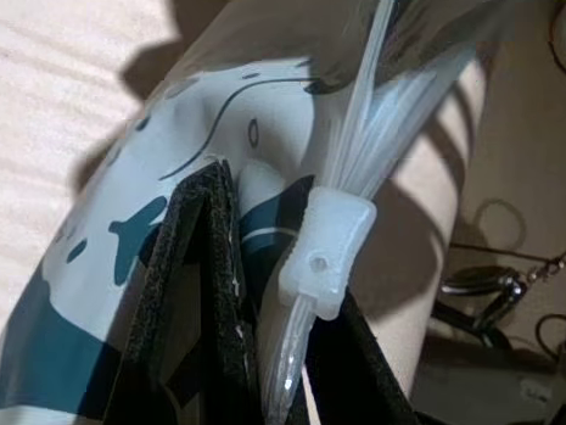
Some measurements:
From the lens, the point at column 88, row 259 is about 13.3 cm away.
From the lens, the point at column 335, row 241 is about 9.0 cm away.
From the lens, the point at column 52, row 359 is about 12.8 cm away.
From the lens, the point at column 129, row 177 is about 13.9 cm away.
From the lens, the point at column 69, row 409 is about 12.5 cm away.
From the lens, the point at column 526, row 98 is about 130.3 cm away.
